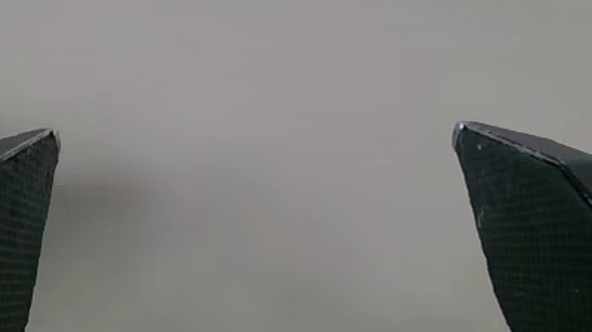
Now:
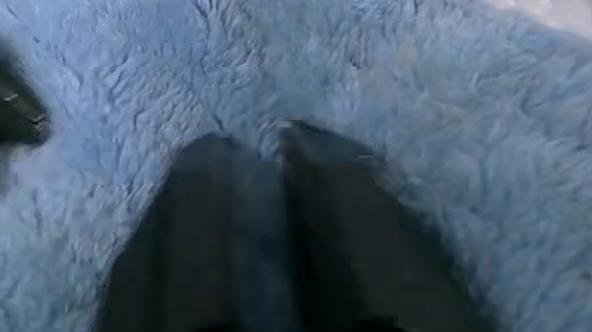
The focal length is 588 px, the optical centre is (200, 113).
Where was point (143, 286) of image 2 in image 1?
on the gripper
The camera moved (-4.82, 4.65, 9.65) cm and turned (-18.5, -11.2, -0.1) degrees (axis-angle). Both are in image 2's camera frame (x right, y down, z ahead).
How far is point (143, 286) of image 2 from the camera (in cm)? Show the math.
In image 1: it moves with the camera, so can't triangulate
Estimated depth ≈ 6.5 cm
